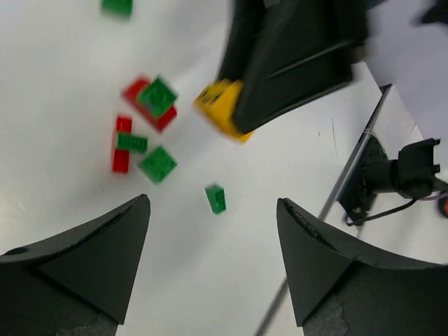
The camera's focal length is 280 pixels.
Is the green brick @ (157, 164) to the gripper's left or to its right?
left
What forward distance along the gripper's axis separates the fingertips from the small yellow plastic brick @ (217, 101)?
~5.5 centimetres
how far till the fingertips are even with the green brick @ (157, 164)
~12.7 centimetres
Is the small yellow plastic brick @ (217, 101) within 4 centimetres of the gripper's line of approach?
yes
